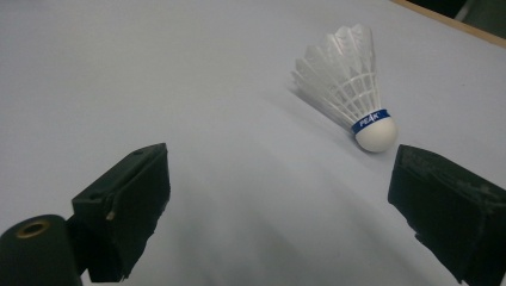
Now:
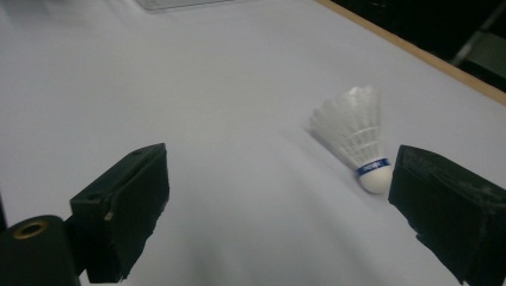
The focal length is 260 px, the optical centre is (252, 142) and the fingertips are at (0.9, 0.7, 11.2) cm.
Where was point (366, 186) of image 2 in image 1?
[364, 145]
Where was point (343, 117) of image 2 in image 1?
[330, 64]
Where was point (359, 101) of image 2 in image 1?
[348, 44]
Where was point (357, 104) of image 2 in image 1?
[345, 47]
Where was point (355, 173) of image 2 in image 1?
[350, 132]
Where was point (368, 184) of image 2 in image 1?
[366, 142]
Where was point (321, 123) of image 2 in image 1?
[306, 76]
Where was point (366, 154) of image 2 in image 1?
[361, 107]
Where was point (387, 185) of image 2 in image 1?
[388, 140]
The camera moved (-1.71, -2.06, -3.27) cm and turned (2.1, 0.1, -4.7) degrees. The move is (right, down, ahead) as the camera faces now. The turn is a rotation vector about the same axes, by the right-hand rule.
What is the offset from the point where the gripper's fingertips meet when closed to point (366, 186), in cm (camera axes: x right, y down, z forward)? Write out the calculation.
Match in image 1: (364, 145)
Lens distortion: small
Corrected for the turn = (364, 145) rotated by (-2.1, -0.1, 4.7) degrees = (363, 164)
Shift in y = 164 - 186 = -22 px
Pixels from centre = 164 - 142 = 22 px
Depth = (focal length × move down - pixels from centre × move ahead) / shift = (260 × (-2.06) - 22 × (-3.27)) / (-22) = (-535.6 - (-71.94)) / (-22) = -463.66 / (-22) = 21.1 cm
Right of the camera = (x - centre x) × depth / focal length = (366 - 252) × 21.1 / 260 = 9.3 cm
Down from the camera = (y - centre y) × depth / focal length = (186 - 142) × 21.1 / 260 = 3.6 cm
From the fingertips = (right, down, depth) - fingertips = (9.3, 3.6, 21.1) - (0.9, 0.7, 11.2) = (8.4, 2.9, 9.9) cm
Would closing now pinch that exact spot? no
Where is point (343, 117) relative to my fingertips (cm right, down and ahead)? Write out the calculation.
Match in image 1: (330, 64)
Lens distortion: small
Corrected for the turn = (330, 64) rotated by (-2.1, -0.1, 4.7) degrees = (334, 81)
Shift in y = 81 - 117 = -36 px
Pixels from centre = 81 - 142 = -61 px
Depth = (focal length × move down - pixels from centre × move ahead) / shift = (260 × (-2.06) - (-61) × (-3.27)) / (-36) = (-535.6 - 199.47) / (-36) = -735.07 / (-36) = 20.4 cm
Right of the camera = (x - centre x) × depth / focal length = (343 - 252) × 20.4 / 260 = 7.1 cm
Down from the camera = (y - centre y) × depth / focal length = (117 - 142) × 20.4 / 260 = -2.0 cm
From the fingertips = (right, down, depth) - fingertips = (7.1, -2.0, 20.4) - (0.9, 0.7, 11.2) = (6.2, -2.7, 9.2) cm
Would closing now pinch that exact spot? no
